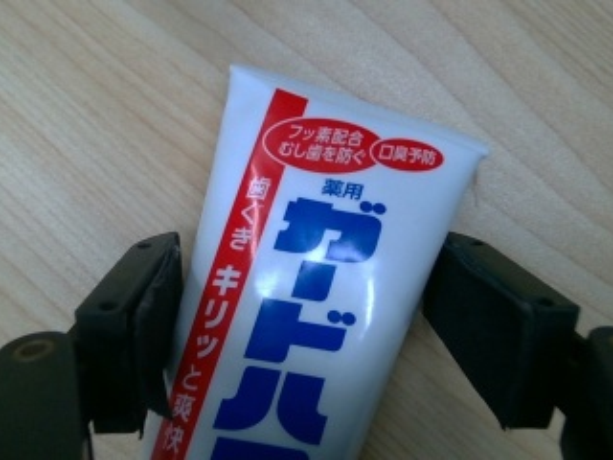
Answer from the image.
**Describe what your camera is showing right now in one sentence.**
A white tube with blue and red Japanese lettering and markings lies on a light wood-grain surface between two black gripper fingers.

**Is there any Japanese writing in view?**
Yes, there is Japanese writing in view.

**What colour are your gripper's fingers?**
Your gripper's fingers are black.

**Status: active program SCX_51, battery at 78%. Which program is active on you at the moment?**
The active program is SCX_51.

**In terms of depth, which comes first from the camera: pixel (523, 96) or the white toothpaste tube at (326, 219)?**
white toothpaste tube at (326, 219)

